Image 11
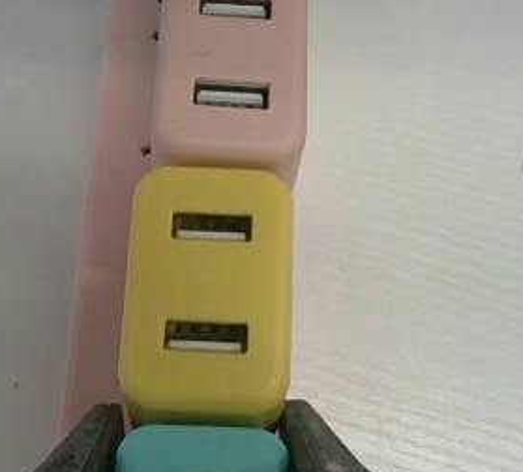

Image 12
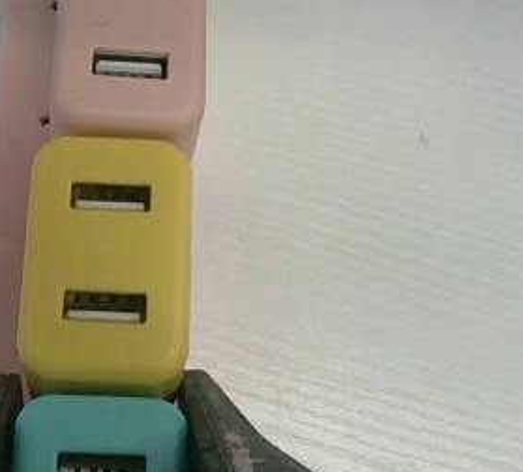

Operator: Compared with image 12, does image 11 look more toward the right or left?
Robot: left
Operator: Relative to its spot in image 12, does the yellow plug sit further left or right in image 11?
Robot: right
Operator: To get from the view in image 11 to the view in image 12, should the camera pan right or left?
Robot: right
